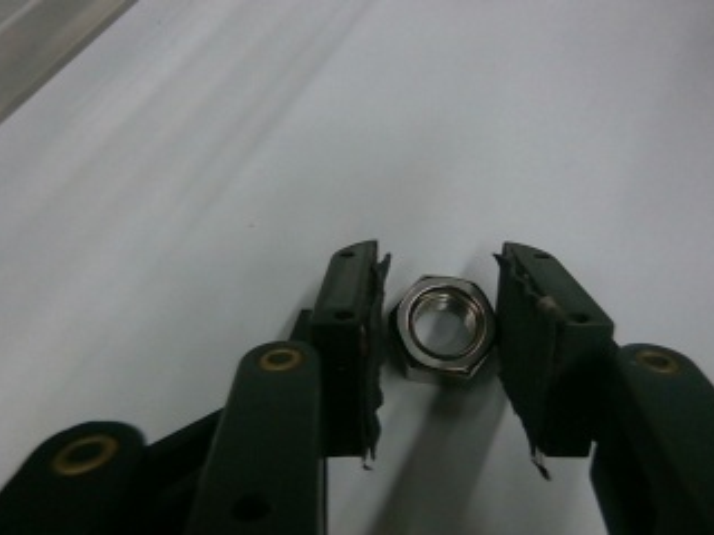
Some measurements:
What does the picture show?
A two-fingered gripper has its dark jaws on either side of a metal hex nut on a pale surface.
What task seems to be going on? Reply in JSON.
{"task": "grasping a hex nut"}
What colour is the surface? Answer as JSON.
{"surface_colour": "light grey"}
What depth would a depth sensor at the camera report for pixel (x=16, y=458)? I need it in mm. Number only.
103
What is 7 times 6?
Seven times six is 42.
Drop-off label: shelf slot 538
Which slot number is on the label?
The label gives slot number 538.
